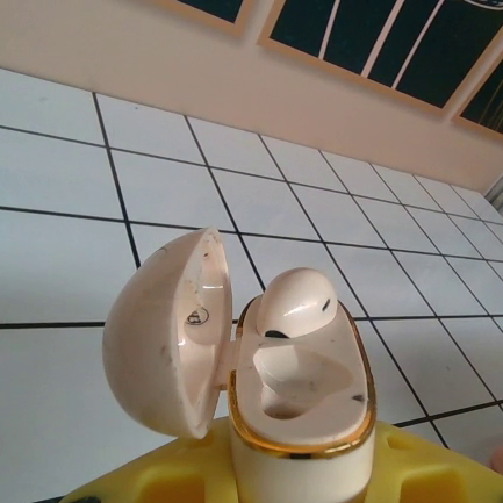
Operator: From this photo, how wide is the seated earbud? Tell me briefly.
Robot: The breadth of the seated earbud is about 1.5 cm.
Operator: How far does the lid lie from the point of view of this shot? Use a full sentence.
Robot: Relative to the camera, the lid sits at a depth of 5.9 cm.
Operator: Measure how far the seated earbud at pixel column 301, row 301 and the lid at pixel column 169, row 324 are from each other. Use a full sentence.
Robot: The lid at pixel column 169, row 324 lies at a distance from the seated earbud at pixel column 301, row 301 of about 3.0 cm.
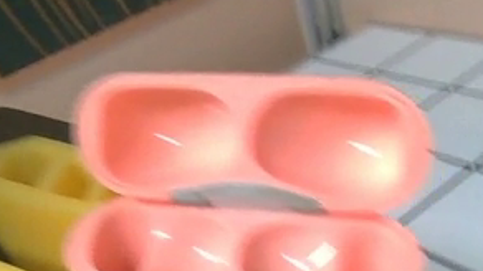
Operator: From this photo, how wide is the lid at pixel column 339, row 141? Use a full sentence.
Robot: The breadth of the lid at pixel column 339, row 141 is about 1.8 cm.
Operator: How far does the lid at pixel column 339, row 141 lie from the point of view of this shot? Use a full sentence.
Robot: Relative to the camera, the lid at pixel column 339, row 141 sits at a depth of 10.9 cm.
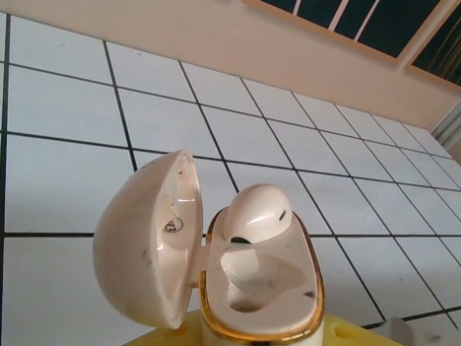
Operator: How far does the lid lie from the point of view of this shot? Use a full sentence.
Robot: Relative to the camera, the lid sits at a depth of 5.9 cm.
